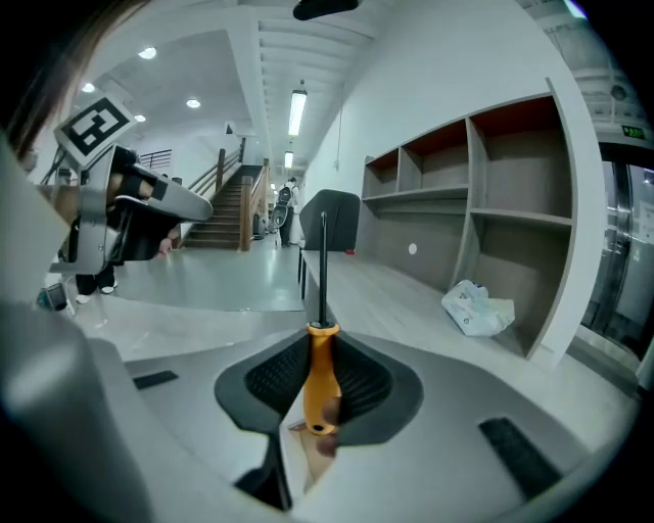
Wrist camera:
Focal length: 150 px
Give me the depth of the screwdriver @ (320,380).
9.7 cm

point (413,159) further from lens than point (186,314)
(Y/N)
N

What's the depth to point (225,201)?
334.1 cm

